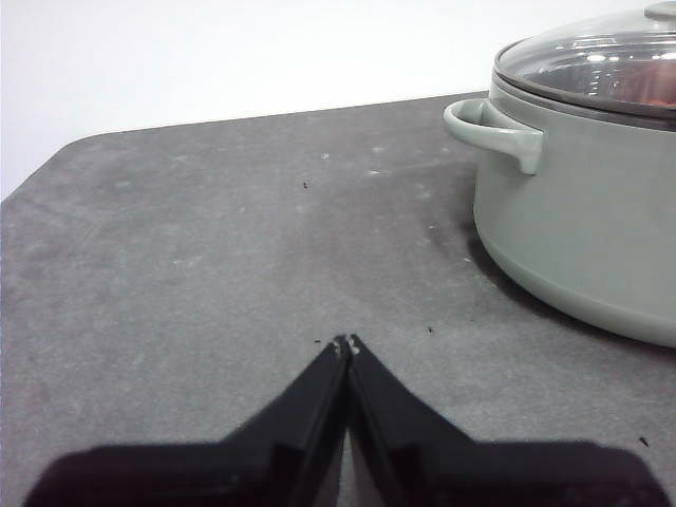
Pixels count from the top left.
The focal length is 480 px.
Query: What's the camera depth reading for the table at pixel [212, 275] (inches)? Digits only.
Result: 15.0
Query: Estimate the true distance between the table at pixel [212, 275] and the spot at [191, 251]. Give it in inches. Digits only.
Result: 1.8
Query: Estimate the camera's range to the spot at [594, 419]. Give it in inches. Digits only.
Result: 9.6
